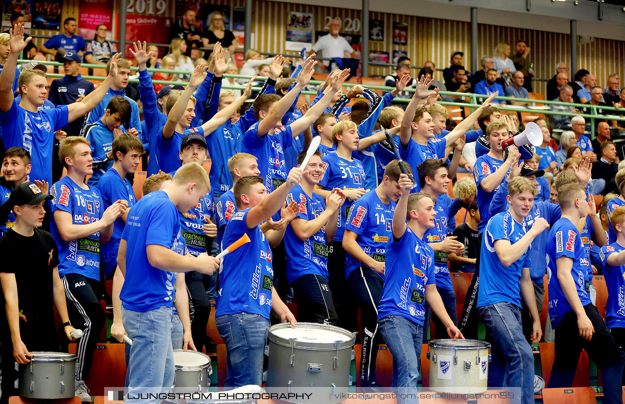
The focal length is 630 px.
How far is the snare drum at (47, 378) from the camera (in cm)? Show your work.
Opposite edges: (18, 375), (75, 375)
Physical span ≈ 35.7 cm
Span in pixels = 75 - 18 = 57 px
Distance = focal length · physical span / span in pixels = 630 · 35.7 / 57 = 394.6 cm
